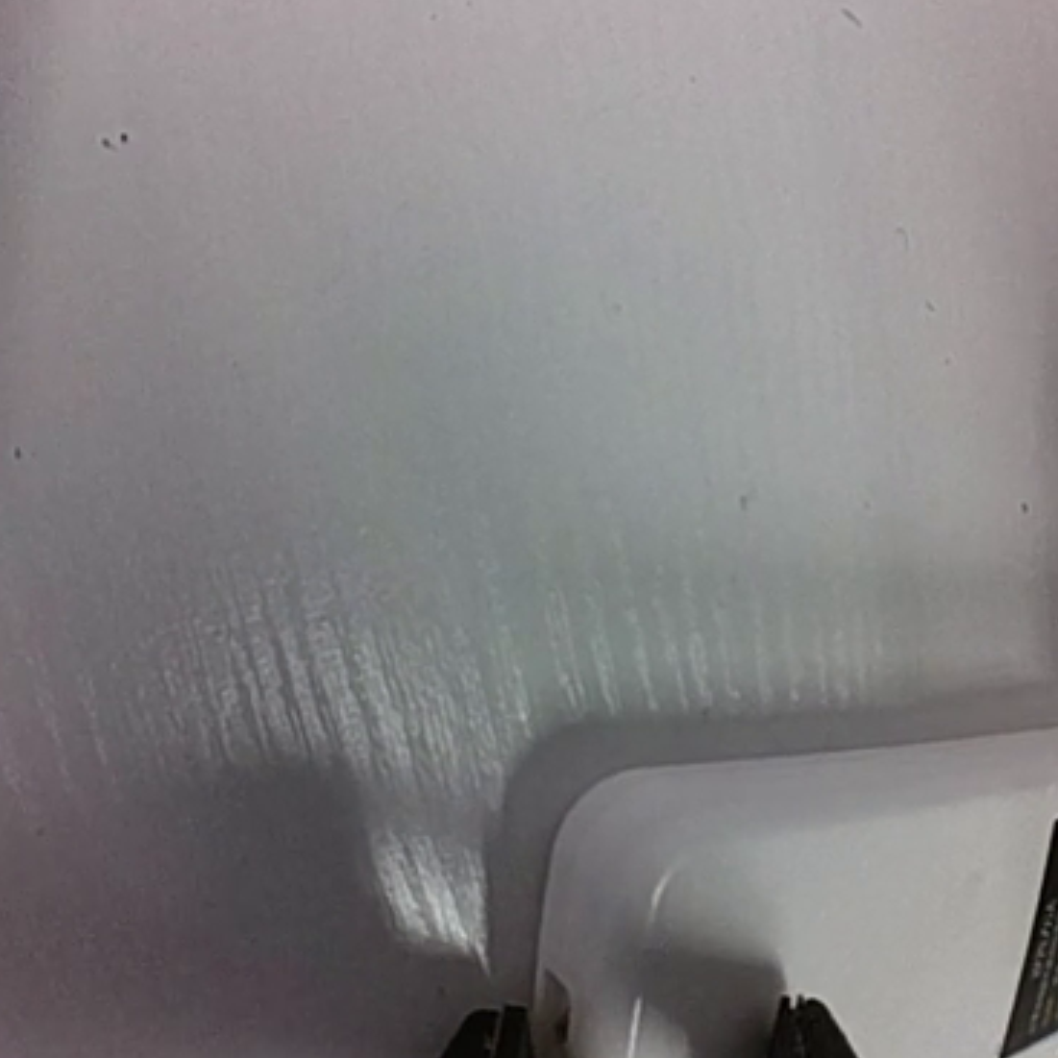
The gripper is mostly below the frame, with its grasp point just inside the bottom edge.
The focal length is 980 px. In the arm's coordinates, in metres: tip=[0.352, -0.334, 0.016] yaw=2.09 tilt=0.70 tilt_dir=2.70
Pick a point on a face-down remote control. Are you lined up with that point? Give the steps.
Face-down remote control: pixel (874, 912)
Going straight down, the gripper lands at: (642, 1055)
Gap right in the image ≈ 0.024 m
Gap up in the image ≈ 0.013 m
Image right, in the arm's axes = (cos(yaw), sin(yaw)) = (cos(2.09), sin(2.09)) = (-0.496, 0.868)
Image up, in the arm's axes = (-sin(yaw), cos(yaw)) = (-0.868, -0.496)
Move = gap right × image right + gap up × image up = 0.024 × (-0.496, 0.868) + 0.013 × (-0.868, -0.496) = (-0.023, 0.014) m
Target = tip + move = (0.352, -0.334) + (-0.023, 0.014) = (0.329, -0.320) m
Distance to move = √((-0.023)² + 0.014²) = 0.027 m
Lined up (within 0.02 m)? 0.027 ≥ 0.02, so no
